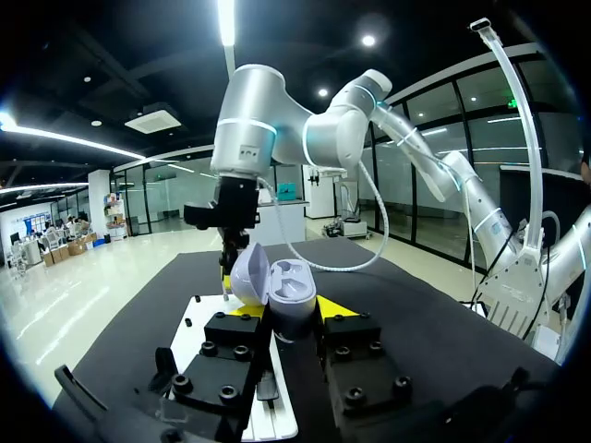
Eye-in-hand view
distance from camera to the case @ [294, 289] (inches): 4.1
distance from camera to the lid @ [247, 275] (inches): 3.6
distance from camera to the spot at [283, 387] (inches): 6.1
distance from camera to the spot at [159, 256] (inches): 101.0
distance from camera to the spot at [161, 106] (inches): 80.2
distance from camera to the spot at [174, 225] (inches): 175.9
